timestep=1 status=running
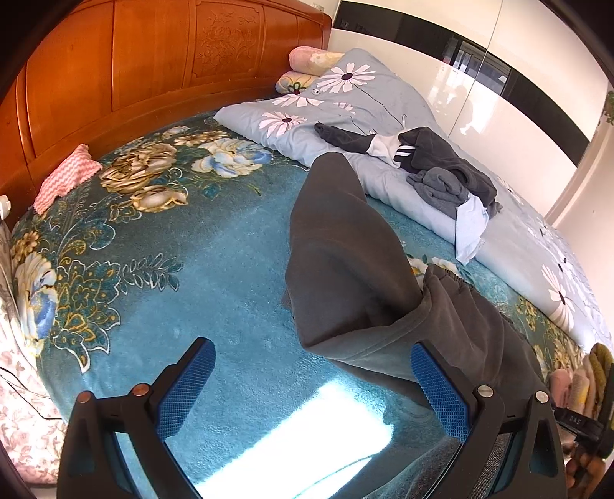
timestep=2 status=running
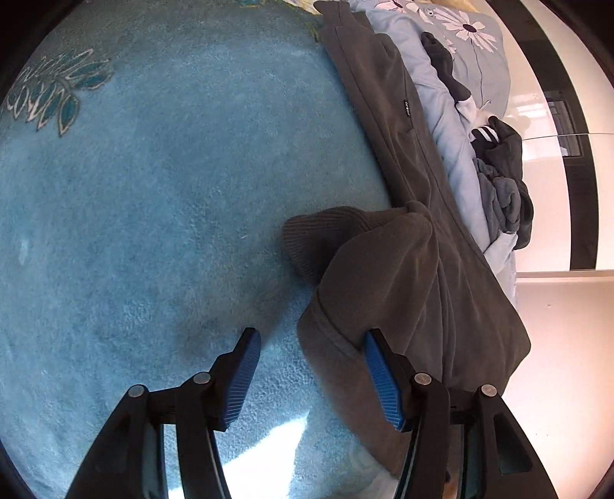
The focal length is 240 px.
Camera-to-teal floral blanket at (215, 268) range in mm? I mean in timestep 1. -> 295 mm
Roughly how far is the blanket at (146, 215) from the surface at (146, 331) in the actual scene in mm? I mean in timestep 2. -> 51 mm
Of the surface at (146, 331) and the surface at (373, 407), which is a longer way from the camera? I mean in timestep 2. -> the surface at (373, 407)
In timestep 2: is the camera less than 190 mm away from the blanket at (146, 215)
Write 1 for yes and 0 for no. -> 1
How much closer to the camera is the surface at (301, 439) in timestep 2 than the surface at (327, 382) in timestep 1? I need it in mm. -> 104 mm
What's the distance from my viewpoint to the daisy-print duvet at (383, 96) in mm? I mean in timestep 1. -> 708 mm
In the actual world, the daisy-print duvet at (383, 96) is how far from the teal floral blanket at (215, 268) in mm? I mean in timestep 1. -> 897 mm
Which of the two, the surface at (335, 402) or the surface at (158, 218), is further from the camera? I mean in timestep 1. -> the surface at (158, 218)
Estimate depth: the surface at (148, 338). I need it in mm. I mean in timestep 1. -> 214 mm
